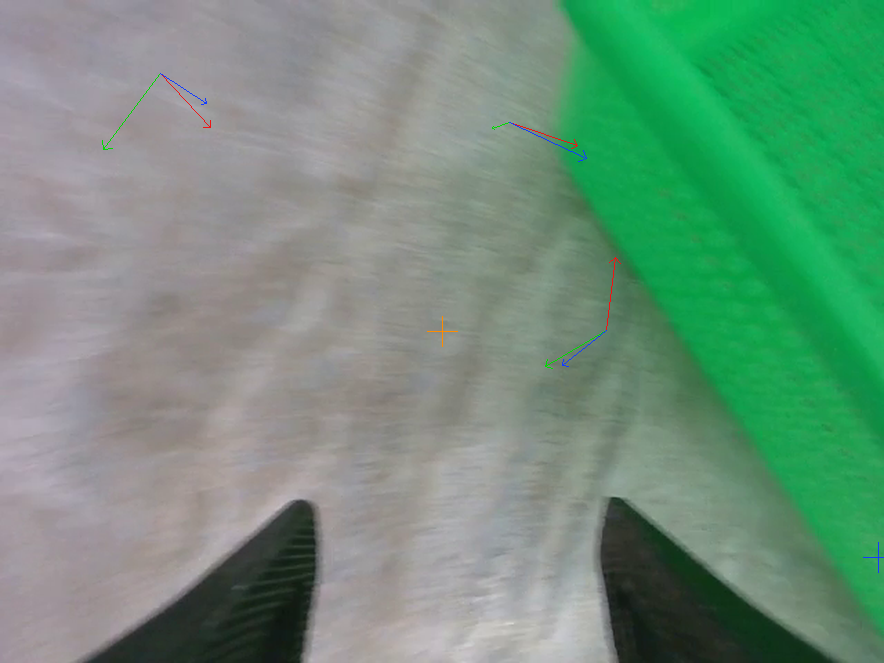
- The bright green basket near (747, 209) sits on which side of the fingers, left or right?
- Right
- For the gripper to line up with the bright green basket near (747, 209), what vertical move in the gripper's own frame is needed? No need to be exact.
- 5 centimetres up
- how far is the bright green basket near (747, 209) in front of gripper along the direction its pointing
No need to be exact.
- 3 centimetres
